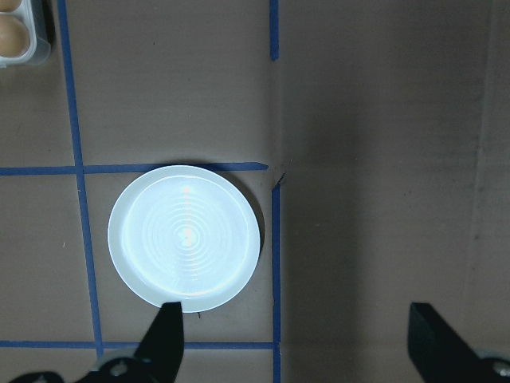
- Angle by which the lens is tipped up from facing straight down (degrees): 11°
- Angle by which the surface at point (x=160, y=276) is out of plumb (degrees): 87°
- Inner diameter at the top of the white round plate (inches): 6.7 inches
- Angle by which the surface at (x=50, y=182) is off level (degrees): 0°
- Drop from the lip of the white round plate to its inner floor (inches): 0.4 inches
